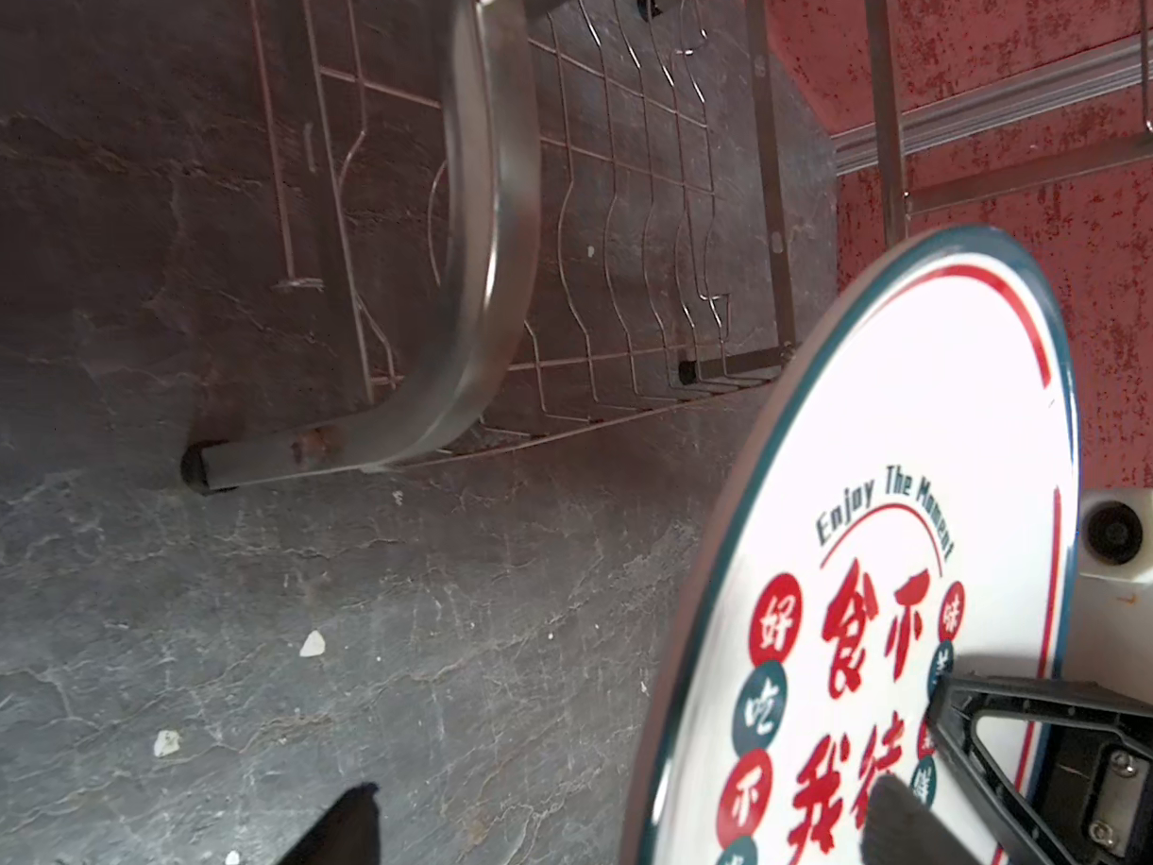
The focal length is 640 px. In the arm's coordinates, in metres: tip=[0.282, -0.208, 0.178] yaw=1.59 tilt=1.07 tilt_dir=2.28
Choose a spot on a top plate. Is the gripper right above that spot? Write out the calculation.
Top plate: pixel (890, 536)
Going straight down, the gripper lands at: (624, 811)
Error right in the picture ≈ 0.078 m
Error up in the picture ≈ 0.038 m
Picture right, in the arm's axes = (cos(yaw), sin(yaw)) = (cos(1.59), sin(1.59)) = (-0.019, 1.000)
Picture up, in the arm's axes = (-sin(yaw), cos(yaw)) = (-1.000, -0.019)
Move = error right * picture right + error up * picture up = 0.078 * (-0.019, 1.000) + 0.038 * (-1.000, -0.019) = (-0.039, 0.077) m
New position = tip + move = (0.282, -0.208) + (-0.039, 0.077) = (0.243, -0.131) m
Length of the move = sqrt((-0.039)^2 + 0.077^2) = 0.086 m
Lined up (within 0.02 m)? 0.086 >= 0.02, so no
